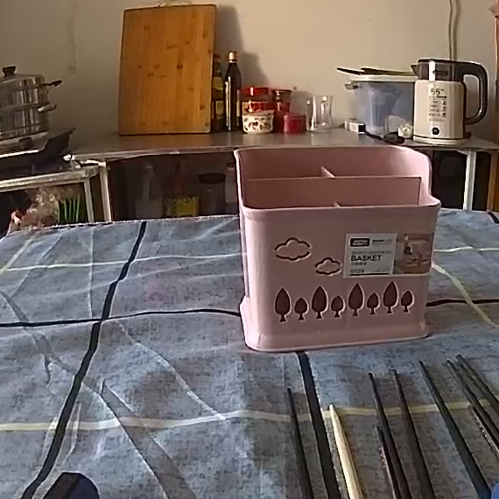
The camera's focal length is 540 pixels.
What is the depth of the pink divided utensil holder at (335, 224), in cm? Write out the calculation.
Actual size ≈ 14.2 cm
Opposite edges: (242, 250), (433, 244)
Size in the image = √((433 − 242)² + (250 − 244)²) = 191 px
Distance from the camera = focal length × actual size ÷ size in the image = 540 × 14.2 ÷ 191 = 40.1 cm
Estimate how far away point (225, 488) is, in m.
0.27
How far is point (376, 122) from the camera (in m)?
1.55
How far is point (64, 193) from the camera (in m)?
1.35
